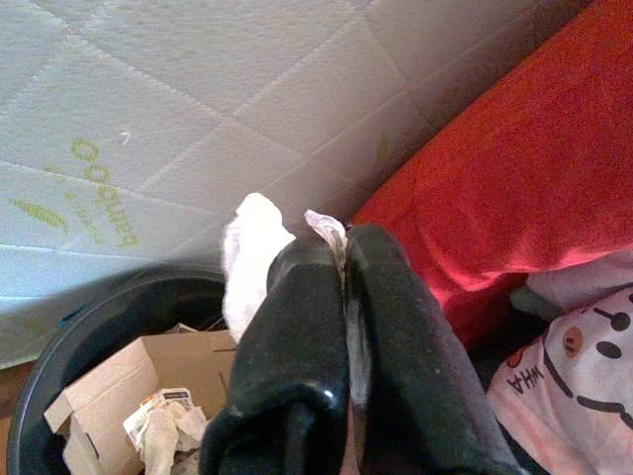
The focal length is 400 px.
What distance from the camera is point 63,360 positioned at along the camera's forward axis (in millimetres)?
429

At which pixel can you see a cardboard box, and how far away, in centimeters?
(130, 380), 50.3 centimeters

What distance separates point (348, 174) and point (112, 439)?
0.423 meters

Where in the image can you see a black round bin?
(90,327)

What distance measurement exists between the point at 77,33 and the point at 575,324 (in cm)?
52.1

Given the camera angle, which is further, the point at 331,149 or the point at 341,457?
the point at 331,149

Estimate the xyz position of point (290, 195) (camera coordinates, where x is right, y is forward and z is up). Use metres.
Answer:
(-0.027, 0.441, 0.042)

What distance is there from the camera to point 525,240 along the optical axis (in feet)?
0.895

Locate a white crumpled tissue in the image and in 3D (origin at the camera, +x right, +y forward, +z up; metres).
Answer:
(252, 263), at (-0.019, 0.119, -0.009)

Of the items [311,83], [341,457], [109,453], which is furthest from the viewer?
[109,453]

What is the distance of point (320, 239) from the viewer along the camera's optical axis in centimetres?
9.1

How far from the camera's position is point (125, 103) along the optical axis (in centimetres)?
23.1

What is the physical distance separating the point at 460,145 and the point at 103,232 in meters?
0.308

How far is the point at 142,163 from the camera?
0.948ft

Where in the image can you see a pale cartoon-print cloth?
(584, 366)

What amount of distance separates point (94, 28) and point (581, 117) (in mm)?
247

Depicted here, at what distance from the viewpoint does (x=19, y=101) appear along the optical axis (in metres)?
0.204

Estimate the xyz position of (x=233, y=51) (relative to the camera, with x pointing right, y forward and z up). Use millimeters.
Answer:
(-47, 230, 105)

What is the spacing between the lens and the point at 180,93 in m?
0.242

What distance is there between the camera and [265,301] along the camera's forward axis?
67 mm

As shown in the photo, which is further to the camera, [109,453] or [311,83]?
[109,453]
